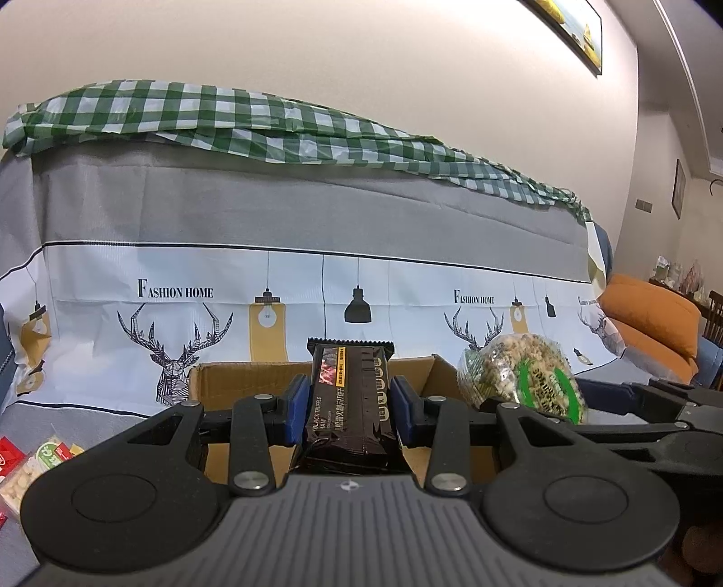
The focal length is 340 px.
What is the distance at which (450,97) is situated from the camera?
69.0 cm

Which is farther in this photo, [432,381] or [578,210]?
[578,210]

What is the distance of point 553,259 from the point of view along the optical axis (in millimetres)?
896

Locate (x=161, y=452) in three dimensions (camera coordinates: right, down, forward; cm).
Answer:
(-4.4, 3.4, 6.3)

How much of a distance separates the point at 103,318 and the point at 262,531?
0.51m

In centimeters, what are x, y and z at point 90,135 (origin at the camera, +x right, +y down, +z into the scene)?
(-39.5, -25.6, 34.2)

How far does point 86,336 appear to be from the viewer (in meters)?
0.40

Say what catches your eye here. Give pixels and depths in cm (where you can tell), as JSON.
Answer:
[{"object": "grain cake", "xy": [524, 384]}, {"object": "dark black-truffle ham packet", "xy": [350, 407], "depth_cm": 11.9}, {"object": "orange cushion", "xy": [655, 321]}, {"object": "open cardboard box", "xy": [244, 377], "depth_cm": 28.7}, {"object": "green checked cloth", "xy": [226, 122], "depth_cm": 44.7}]

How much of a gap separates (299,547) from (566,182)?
131.0 centimetres

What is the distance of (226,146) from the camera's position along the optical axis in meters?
0.45

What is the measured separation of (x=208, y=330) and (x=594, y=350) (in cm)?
103.6

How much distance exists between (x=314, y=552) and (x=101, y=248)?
52.9 cm

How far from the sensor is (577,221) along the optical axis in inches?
38.36

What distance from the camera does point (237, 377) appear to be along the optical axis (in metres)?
0.28

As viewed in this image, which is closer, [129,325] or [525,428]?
[525,428]

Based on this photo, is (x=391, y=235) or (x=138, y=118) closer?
(x=138, y=118)

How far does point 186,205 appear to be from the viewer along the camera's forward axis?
1.511ft

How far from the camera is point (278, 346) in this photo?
1.749 ft
